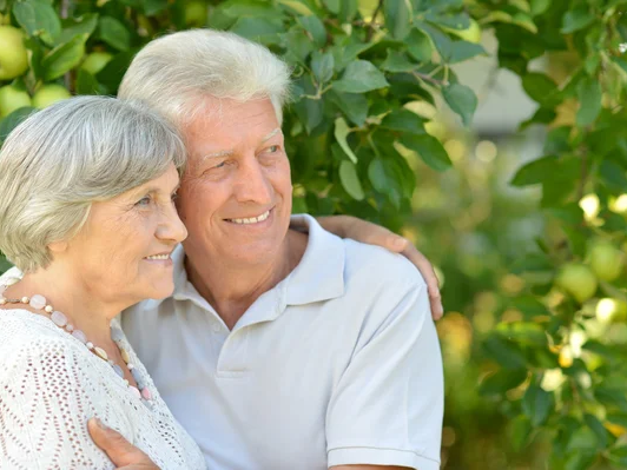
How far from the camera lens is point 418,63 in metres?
4.47

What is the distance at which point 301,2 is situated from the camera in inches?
175

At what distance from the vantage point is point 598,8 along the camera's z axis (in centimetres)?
462

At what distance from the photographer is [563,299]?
508cm

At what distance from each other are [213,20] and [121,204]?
1363 millimetres

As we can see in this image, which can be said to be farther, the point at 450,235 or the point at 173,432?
the point at 450,235

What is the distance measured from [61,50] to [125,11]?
27.4 inches

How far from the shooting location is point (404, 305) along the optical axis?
4.04 m

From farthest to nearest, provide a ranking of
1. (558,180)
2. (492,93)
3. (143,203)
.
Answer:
(492,93)
(558,180)
(143,203)

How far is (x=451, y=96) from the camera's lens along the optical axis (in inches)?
171

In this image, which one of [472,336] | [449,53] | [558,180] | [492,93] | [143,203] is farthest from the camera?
[492,93]

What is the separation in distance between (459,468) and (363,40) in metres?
4.01

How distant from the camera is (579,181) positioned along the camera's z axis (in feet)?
16.9

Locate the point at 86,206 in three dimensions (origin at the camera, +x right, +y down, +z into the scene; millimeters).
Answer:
(-370, -46, 3344)

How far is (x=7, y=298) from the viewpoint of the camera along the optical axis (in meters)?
3.50

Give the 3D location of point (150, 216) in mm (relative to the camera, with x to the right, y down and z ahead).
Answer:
(-282, -33, 3533)

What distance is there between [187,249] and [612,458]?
1333 mm

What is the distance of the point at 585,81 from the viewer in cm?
471

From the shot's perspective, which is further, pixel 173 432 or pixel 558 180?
pixel 558 180

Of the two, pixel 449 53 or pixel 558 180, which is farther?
pixel 558 180

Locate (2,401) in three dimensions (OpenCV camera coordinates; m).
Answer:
(-0.47, 0.25, 3.10)

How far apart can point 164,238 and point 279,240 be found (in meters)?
0.60

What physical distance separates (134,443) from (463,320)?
5.22 metres
